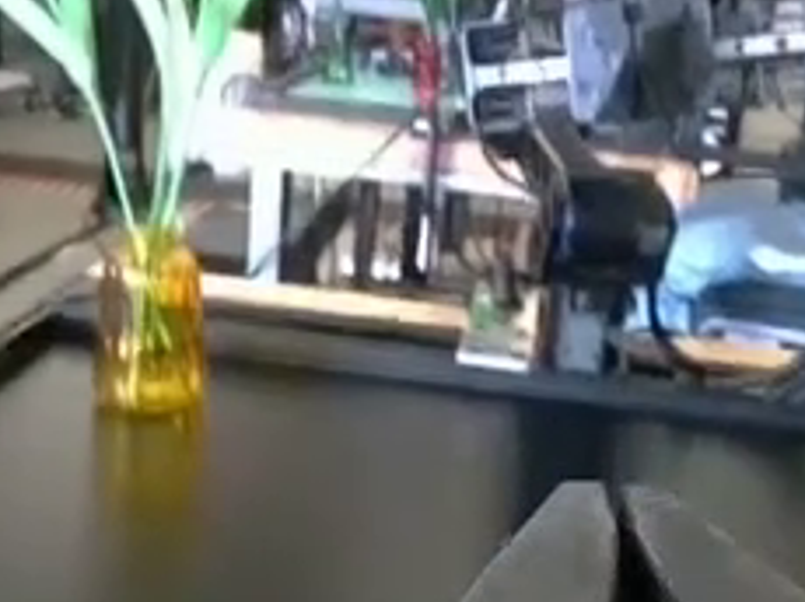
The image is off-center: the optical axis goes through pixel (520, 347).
Could you estimate the x, y, z coordinates of the yellow vase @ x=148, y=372 relative to the camera? I'd like them in metres, and the axes are x right, y up, z forward.
(-0.220, -0.016, 0.676)
What translation vector, in metres, points from the camera to the long leaf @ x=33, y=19? Axes: x right, y up, z forward.
(-0.270, 0.182, 0.629)
